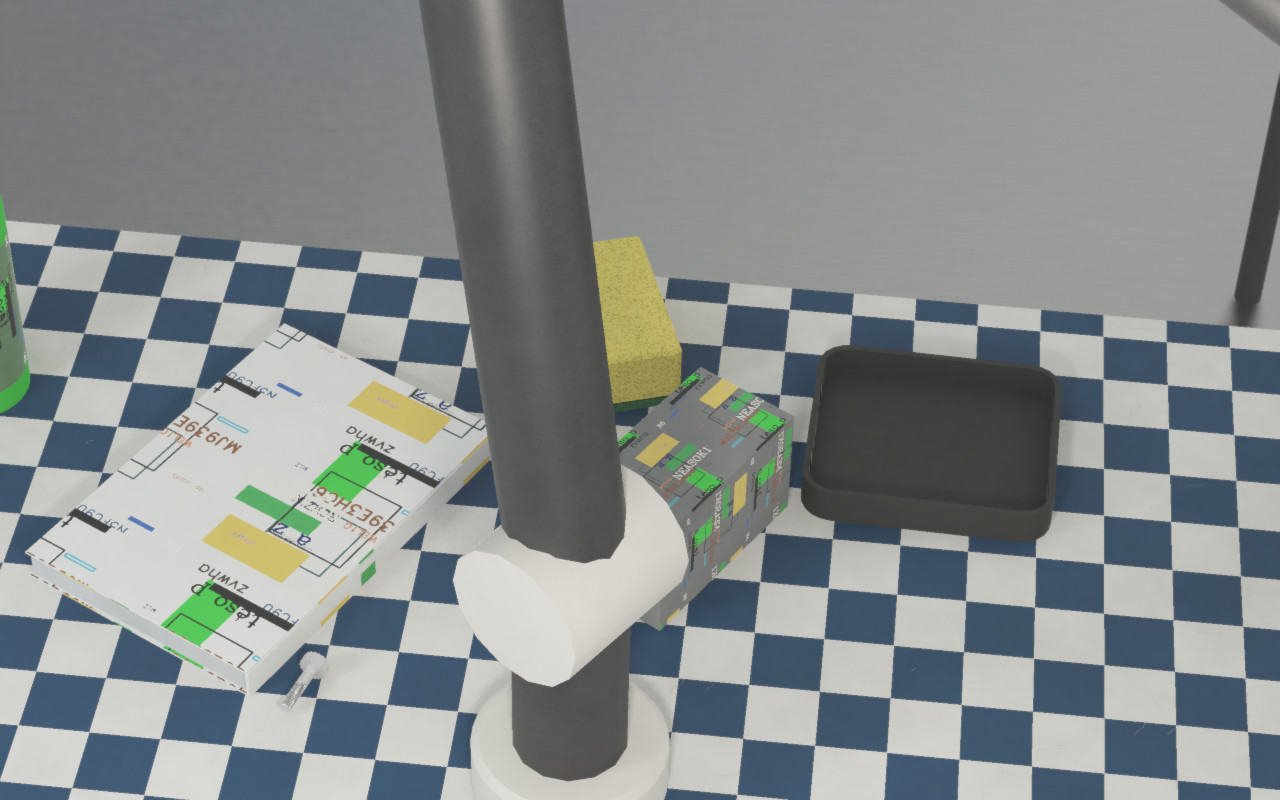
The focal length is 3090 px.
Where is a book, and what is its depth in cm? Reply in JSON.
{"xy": [263, 507], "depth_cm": 164.5}
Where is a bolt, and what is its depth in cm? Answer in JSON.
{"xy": [310, 670], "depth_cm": 157.3}
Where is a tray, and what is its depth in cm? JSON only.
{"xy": [933, 443], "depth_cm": 171.3}
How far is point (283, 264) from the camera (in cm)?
181.5
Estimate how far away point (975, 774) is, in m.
1.545
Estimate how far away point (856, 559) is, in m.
1.651
